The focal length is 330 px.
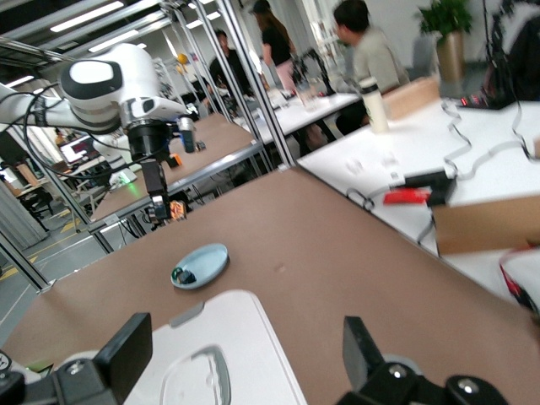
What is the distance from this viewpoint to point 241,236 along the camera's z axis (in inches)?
42.14

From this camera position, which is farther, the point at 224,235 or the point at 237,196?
the point at 237,196

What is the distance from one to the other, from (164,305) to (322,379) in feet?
1.739

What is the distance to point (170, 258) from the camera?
3.733 ft

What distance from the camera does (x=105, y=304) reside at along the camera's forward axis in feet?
3.376

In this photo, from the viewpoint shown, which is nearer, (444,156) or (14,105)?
(14,105)

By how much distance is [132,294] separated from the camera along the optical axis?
101.3 centimetres

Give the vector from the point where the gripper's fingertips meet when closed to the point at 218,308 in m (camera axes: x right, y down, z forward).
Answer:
(-0.079, 0.114, 0.380)

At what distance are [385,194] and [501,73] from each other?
73.1cm

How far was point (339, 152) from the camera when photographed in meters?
1.396

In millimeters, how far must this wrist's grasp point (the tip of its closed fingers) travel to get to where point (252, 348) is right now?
309

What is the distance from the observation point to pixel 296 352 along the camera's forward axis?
1.965ft

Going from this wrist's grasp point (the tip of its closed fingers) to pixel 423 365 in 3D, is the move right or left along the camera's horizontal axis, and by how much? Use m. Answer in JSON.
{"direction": "right", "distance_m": 0.239}

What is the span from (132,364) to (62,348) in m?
0.999

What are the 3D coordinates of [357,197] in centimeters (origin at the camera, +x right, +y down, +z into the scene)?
(26.4, -2.2, 101.3)

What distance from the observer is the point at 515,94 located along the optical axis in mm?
1158

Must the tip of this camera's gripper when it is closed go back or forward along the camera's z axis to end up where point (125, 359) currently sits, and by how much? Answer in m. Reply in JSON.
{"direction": "back", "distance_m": 0.042}

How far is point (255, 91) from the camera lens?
1346mm

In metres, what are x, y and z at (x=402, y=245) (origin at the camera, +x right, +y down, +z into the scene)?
(0.295, 0.095, 0.740)

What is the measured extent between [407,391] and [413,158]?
110.3 centimetres

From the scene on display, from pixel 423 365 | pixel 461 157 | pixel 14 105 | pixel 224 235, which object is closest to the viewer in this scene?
pixel 423 365

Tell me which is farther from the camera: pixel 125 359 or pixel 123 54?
pixel 123 54

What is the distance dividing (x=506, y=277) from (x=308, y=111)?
78.61 inches

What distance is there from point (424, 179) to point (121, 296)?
3.242 feet

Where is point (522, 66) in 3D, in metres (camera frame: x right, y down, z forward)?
(0.929, -0.511, 1.200)

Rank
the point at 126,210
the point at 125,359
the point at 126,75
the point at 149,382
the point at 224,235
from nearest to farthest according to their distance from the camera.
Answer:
1. the point at 125,359
2. the point at 149,382
3. the point at 126,75
4. the point at 224,235
5. the point at 126,210

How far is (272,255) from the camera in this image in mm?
907
